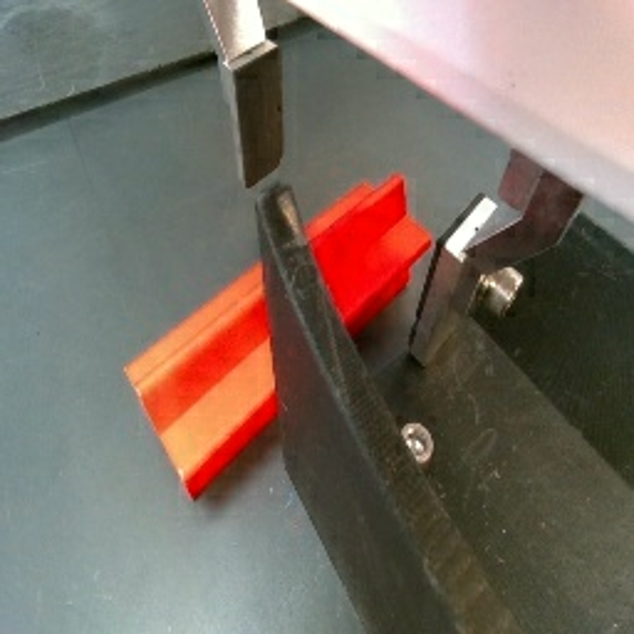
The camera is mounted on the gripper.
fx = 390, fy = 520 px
### i need the depth for point <174, 496>
Give it in cm. Leave out the unit.
11.5

### How far into the scene is point <159, 491>, counting from the camera (cm)? Leave out the unit.
11.6

### Quick one: depth of point <115, 407> (cm)? Leave out the unit.
13.0

### Estimate the camera's range to point <578, 243>. Give it in cm. Leave out the unit.
11.9

### 4.8 centimetres: is point <543, 553> farther than that from the camera? Reply YES or NO.
YES

### Need depth of point <469, 251> from the camera. Give it in cm. Leave out the unit.
10.2

